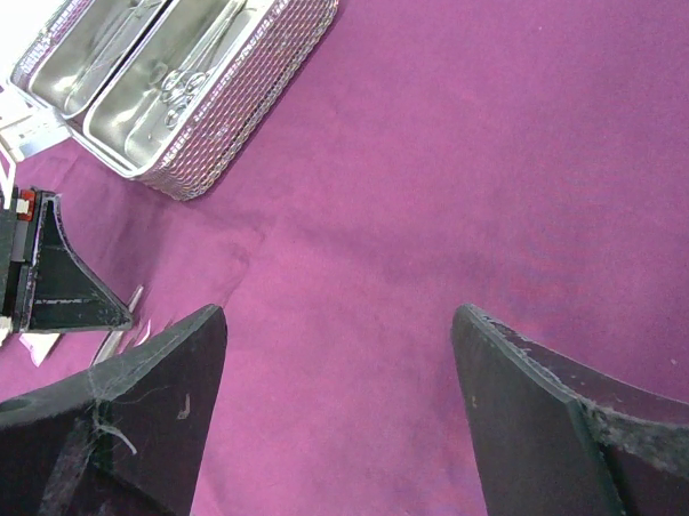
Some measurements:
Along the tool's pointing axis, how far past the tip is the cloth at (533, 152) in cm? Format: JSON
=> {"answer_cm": 16.7}
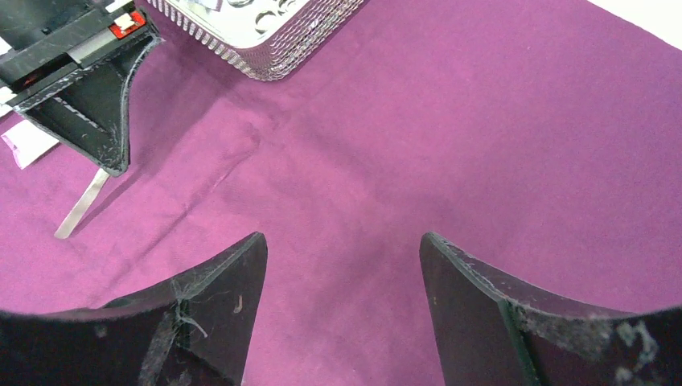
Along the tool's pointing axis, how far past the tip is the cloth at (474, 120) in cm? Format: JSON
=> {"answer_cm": 17.0}
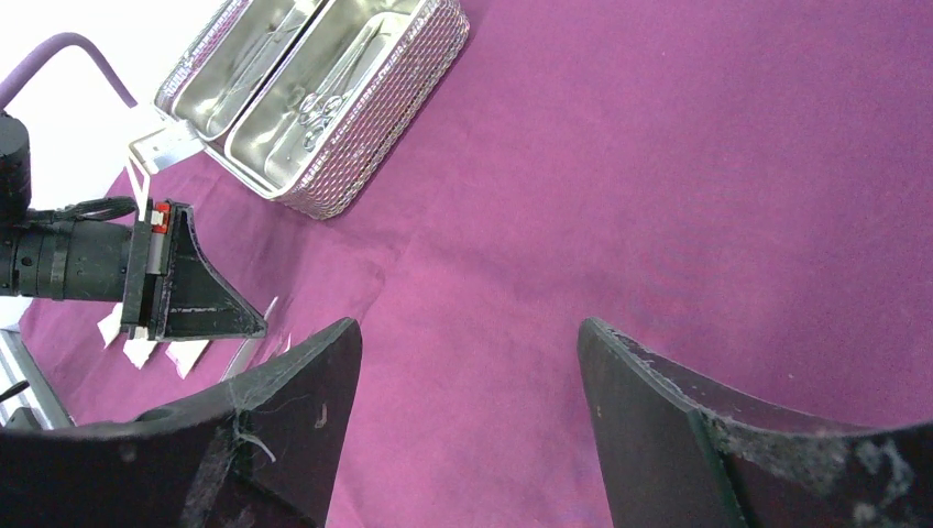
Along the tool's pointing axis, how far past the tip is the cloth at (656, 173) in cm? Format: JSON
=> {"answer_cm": 16.7}
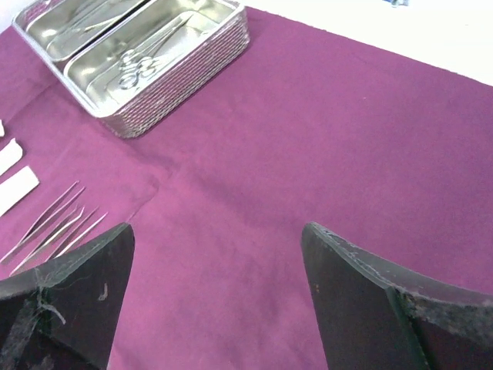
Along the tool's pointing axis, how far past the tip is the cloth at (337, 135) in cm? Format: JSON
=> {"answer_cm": 21.0}
